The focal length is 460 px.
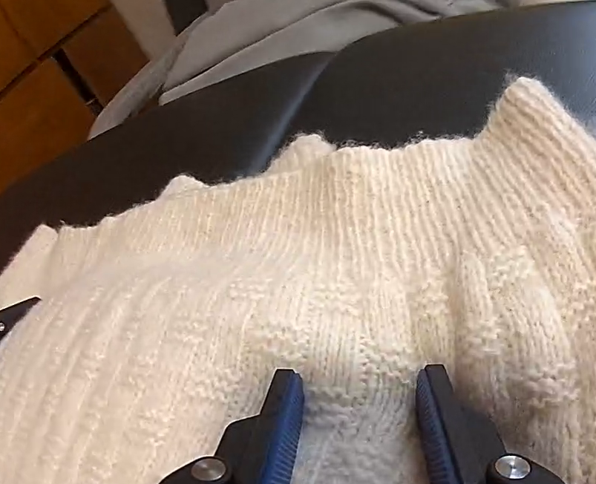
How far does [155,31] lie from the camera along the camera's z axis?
4.644 ft

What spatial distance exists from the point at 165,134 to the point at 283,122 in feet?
0.571

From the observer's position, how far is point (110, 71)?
1.330 meters

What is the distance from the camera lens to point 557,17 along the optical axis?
0.902ft

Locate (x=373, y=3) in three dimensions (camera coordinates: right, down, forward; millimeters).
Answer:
(101, -353, 599)

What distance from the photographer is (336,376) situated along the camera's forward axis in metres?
0.133

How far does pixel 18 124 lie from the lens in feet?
3.475

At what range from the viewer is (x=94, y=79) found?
1280 millimetres

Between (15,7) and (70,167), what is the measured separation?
0.903 meters

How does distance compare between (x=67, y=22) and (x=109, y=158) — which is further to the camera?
(x=67, y=22)

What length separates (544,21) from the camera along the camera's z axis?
11.00 inches

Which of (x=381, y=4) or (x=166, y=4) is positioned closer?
(x=381, y=4)

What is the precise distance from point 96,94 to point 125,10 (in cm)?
36.5

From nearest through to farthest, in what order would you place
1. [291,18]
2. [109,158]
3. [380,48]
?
[380,48] → [109,158] → [291,18]

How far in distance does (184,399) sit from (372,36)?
357mm

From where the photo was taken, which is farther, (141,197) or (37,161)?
(37,161)

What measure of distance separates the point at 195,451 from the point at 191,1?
3.827 feet

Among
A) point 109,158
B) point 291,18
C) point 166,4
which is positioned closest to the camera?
point 109,158

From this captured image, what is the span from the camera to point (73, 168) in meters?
0.571

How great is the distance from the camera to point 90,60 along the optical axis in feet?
4.166

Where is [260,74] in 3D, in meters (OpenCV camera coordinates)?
(-0.041, -0.168, 0.438)

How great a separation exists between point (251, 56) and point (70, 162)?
0.321 meters

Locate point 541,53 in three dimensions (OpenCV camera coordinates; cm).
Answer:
(15.6, -12.7, 25.0)
